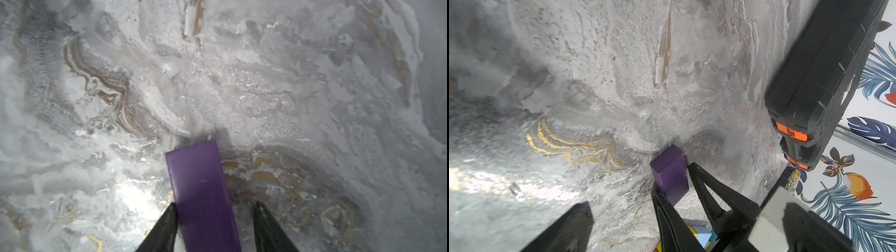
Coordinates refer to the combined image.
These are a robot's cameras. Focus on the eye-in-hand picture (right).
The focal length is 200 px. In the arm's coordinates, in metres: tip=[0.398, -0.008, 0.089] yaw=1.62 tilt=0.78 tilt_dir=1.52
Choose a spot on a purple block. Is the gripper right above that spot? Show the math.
Purple block: at (669, 172)
Spot straight below the gripper: (608, 135)
Error right in the picture: about 0.038 m
Error up in the picture: about -0.054 m
Picture right, in the arm's axes = (cos(yaw), sin(yaw)) = (cos(1.62), sin(1.62)) = (-0.049, 0.999)
Picture up, in the arm's axes = (-sin(yaw), cos(yaw)) = (-0.999, -0.049)
Move = error right * picture right + error up * picture up = 0.038 * (-0.049, 0.999) + (-0.054) * (-0.999, -0.049) = (0.052, 0.041) m
Target = tip + move = (0.398, -0.008) + (0.052, 0.041) = (0.450, 0.033) m
Length of the move = sqrt(0.052^2 + 0.041^2) = 0.066 m
Lined up (within 0.02 m)? 0.066 >= 0.02, so no
